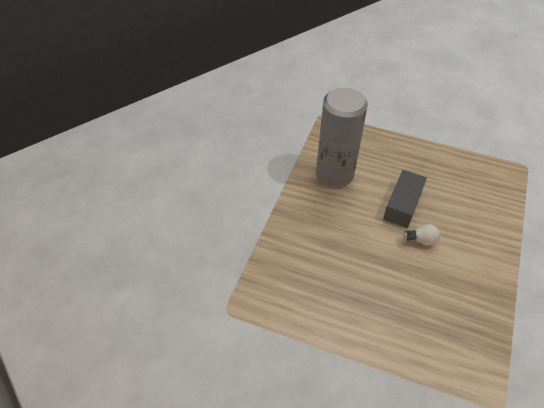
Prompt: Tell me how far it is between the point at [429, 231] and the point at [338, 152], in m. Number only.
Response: 0.148

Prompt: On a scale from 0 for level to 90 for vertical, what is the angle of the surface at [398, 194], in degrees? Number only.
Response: 0

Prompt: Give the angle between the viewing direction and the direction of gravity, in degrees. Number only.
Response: 39

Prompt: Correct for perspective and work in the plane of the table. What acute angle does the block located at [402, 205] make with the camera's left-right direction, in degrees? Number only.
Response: 65

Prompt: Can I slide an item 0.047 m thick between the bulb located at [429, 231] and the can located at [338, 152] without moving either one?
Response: yes

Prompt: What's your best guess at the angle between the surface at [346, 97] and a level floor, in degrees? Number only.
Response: 0

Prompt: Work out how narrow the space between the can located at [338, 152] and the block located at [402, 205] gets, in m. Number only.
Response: 0.058

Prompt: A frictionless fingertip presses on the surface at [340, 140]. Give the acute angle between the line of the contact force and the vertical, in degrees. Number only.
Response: 90

